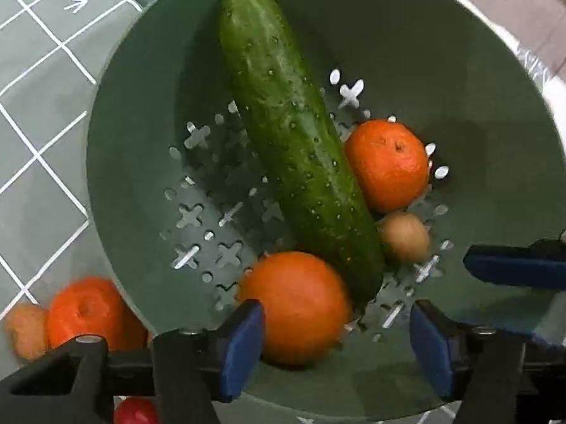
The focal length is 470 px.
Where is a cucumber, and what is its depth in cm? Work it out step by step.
Position in the image: (296, 151)
Edges: (260, 163), (337, 131)
Size in the image = sqrt((337 - 260)^2 + (163 - 131)^2) = 83 px
Actual size ≈ 3.5 cm
Distance = focal length * actual size / size in the image = 470 * 3.5 / 83 = 19.8 cm
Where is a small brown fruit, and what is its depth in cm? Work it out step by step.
Position in the image: (402, 236)
Edges: (397, 212), (415, 264)
Size in the image = sqrt((415 - 397)^2 + (264 - 212)^2) = 55 px
Actual size ≈ 2.7 cm
Distance = focal length * actual size / size in the image = 470 * 2.7 / 55 = 23.1 cm
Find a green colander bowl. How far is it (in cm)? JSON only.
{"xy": [460, 43], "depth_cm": 21.8}
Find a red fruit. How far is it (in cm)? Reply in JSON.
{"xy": [139, 421], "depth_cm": 16.3}
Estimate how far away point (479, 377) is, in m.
0.08
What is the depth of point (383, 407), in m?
0.14
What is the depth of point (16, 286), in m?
0.18
